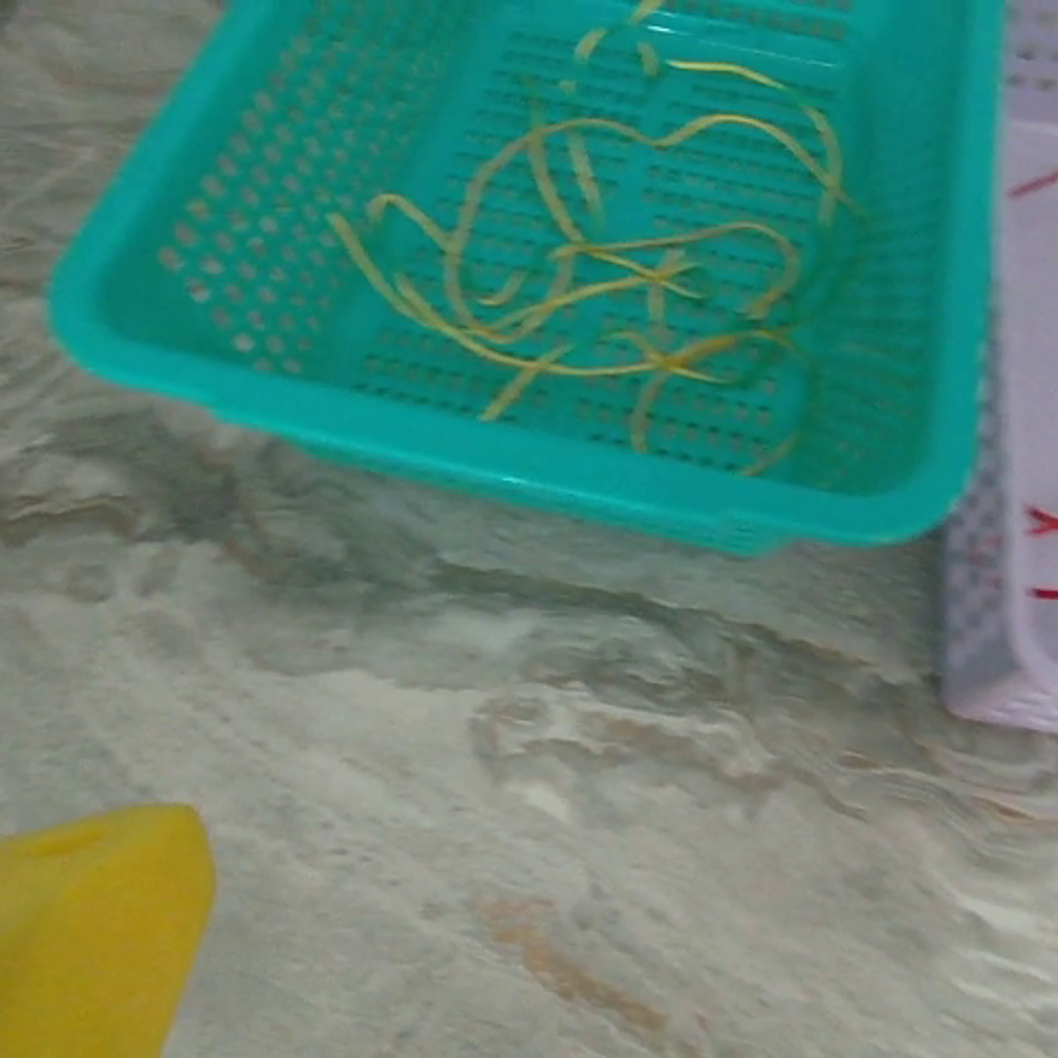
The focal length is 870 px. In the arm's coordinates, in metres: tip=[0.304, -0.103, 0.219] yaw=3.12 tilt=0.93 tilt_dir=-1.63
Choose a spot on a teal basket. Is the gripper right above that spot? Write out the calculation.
Teal basket: pixel (208, 287)
Spot straight below the gripper: (606, 936)
Error right in the image ≈ -0.137 m
Error up in the image ≈ 0.191 m
Image right, in the arm's axes = (cos(yaw), sin(yaw)) = (cos(3.12), sin(3.12)) = (-1.000, 0.022)
Image up, in the arm's axes = (-sin(yaw), cos(yaw)) = (-0.022, -1.000)
Move = error right × image right + error up × image up = -0.137 × (-1.000, 0.022) + 0.191 × (-0.022, -1.000) = (0.133, -0.194) m
Target = tip + move = (0.304, -0.103) + (0.133, -0.194) = (0.437, -0.297) m
Length of the move = √(0.133² + (-0.194)²) = 0.235 m
Lined up (within 0.02 m)? 0.235 ≥ 0.02, so no
